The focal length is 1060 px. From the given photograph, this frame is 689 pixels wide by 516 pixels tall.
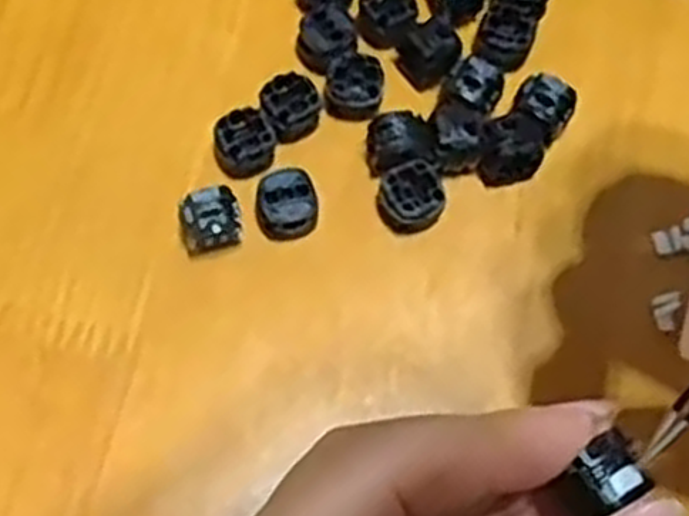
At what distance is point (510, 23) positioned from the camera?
0.955 feet

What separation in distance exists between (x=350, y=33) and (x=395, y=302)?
0.075 m

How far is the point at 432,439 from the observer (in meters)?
0.177

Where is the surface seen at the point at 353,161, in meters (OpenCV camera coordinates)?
(0.002, -0.026, 0.285)

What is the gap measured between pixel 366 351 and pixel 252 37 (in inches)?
3.77

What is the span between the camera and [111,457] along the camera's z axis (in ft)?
0.824

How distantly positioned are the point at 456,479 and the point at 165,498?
9.6 cm

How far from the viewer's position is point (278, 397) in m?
0.260

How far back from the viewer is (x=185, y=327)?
0.868ft

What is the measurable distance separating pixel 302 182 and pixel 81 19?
0.283 ft

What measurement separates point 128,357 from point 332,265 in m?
0.057

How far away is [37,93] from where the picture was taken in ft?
0.945

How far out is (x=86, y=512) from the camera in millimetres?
245

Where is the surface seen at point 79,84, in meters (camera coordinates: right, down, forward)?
(-0.074, -0.048, 0.290)

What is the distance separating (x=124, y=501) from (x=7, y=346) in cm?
5.0

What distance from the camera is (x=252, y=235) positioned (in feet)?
0.899

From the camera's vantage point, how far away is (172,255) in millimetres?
271

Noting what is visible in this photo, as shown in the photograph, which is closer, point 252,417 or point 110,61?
point 252,417

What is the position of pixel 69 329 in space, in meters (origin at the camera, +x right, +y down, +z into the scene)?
(-0.069, 0.018, 0.263)
